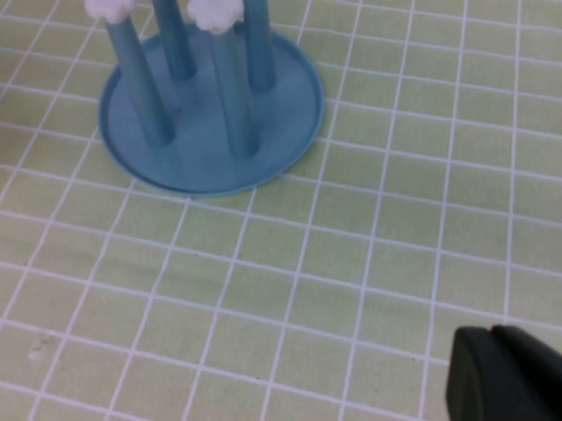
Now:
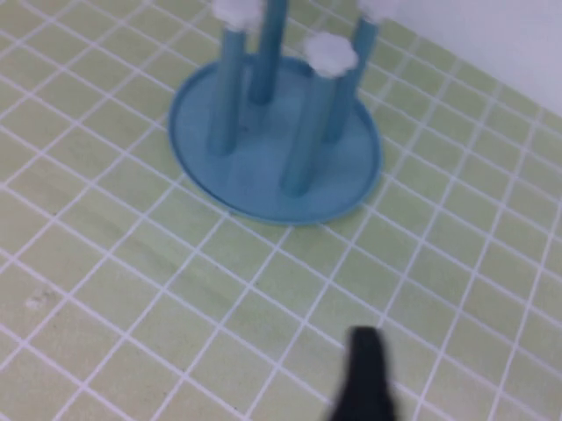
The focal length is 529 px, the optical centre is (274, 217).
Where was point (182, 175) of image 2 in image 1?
[133, 180]
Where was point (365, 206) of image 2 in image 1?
[321, 139]
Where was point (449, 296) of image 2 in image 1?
[431, 194]
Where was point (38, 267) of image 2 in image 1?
[28, 318]
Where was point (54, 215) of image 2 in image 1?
[26, 264]
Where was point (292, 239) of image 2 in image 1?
[260, 199]
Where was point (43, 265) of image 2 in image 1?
[32, 315]
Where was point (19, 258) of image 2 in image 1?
[8, 317]
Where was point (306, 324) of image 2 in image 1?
[299, 275]
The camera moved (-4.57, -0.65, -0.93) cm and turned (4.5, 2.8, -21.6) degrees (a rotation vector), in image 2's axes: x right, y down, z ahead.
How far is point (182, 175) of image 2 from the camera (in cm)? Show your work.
Match in image 1: (133, 180)
Lens distortion: small
With the camera's turn undone = (133, 180) rotated by (-4.5, -2.8, 21.6) degrees = (123, 166)
Shift in x = 123 - 182 = -59 px
Pixels from centre = 123 - 274 = -151 px
Depth = (focal length * move right - pixels from centre * move ahead) / shift = (529 * (-4.57) - (-151) * (-0.93)) / (-59) = (-2417.53 - 140.43) / (-59) = -2557.96 / (-59) = 43.4 cm
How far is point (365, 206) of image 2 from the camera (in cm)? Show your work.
Match in image 1: (321, 139)
Lens distortion: small
With the camera's turn undone = (321, 139) rotated by (-4.5, -2.8, 21.6) degrees = (313, 198)
Shift in x = 313 - 365 = -52 px
Pixels from centre = 313 - 274 = 39 px
Depth = (focal length * move right - pixels from centre * move ahead) / shift = (529 * (-4.57) - 39 * (-0.93)) / (-52) = (-2417.53 - (-36.27)) / (-52) = -2381.26 / (-52) = 45.8 cm
